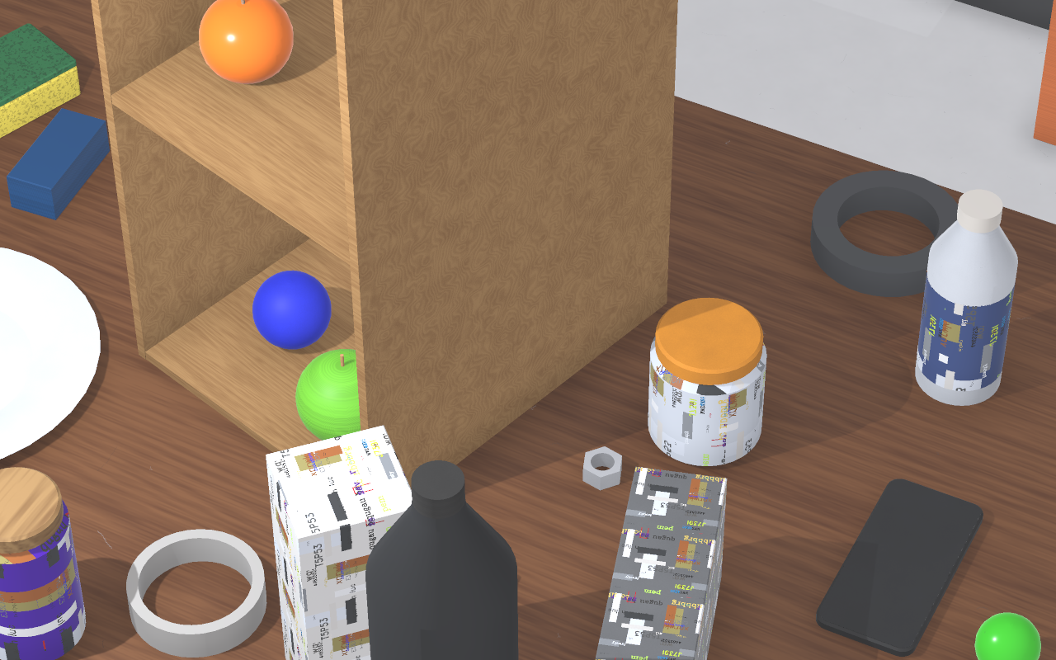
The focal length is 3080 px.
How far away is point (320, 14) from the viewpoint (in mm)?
2109

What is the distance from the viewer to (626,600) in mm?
1932

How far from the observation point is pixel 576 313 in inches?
85.53

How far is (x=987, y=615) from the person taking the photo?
80.84 inches

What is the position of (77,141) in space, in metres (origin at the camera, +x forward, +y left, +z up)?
(2.347, 0.344, 0.144)

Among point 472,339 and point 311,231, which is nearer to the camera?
point 311,231

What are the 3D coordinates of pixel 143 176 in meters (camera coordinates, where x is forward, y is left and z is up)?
(2.119, 0.265, 0.106)

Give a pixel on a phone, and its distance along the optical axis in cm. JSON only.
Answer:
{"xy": [899, 568], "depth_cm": 207.2}

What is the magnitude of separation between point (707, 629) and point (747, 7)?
2.076 meters

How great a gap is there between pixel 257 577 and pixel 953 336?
1.680 ft

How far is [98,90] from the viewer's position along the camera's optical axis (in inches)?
96.06

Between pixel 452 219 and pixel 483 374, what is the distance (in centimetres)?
16.5

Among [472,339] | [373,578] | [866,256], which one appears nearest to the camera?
[373,578]

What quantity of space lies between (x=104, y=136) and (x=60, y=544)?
1.637 ft

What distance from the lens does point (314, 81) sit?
6.755 ft

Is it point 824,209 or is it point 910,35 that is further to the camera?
point 910,35

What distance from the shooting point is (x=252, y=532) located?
2.109 metres

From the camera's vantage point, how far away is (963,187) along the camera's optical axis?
3.723 meters
